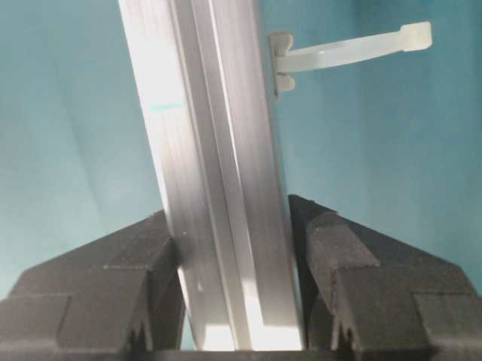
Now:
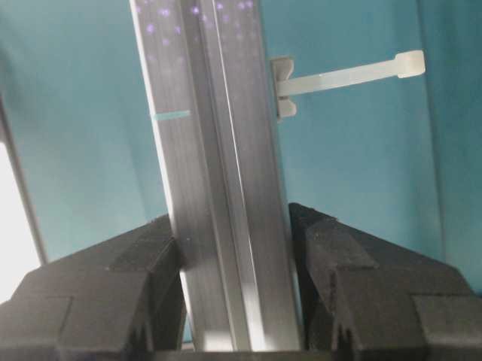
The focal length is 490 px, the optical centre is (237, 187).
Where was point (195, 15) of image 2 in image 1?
out of view
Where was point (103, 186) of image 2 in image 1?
[31, 152]
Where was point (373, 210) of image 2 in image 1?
[390, 185]
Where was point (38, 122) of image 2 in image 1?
out of view
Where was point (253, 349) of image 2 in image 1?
moved
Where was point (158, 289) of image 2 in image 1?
on the gripper
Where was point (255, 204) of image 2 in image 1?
moved
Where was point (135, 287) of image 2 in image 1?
on the gripper
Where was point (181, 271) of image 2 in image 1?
moved
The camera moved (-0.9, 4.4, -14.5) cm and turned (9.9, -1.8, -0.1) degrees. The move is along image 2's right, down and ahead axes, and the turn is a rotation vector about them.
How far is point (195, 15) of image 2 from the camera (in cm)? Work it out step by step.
Match in image 1: out of view, so can't triangulate
Depth ≈ 10.9 cm
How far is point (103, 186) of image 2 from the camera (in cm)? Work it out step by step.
Match in image 1: (31, 152)
Lens distortion: small
With the camera's turn undone = (31, 152) rotated by (-9.9, 1.8, 0.1) degrees = (48, 236)
Shift in x = 48 - 103 = -55 px
Pixels from centre = 48 - 237 = -189 px
Depth = (focal length * move right - pixels from centre * move ahead) / shift = (490 * (-0.9) - (-189) * (-14.5)) / (-55) = (-441 - 2740.5) / (-55) = -3181.5 / (-55) = 57.8 cm
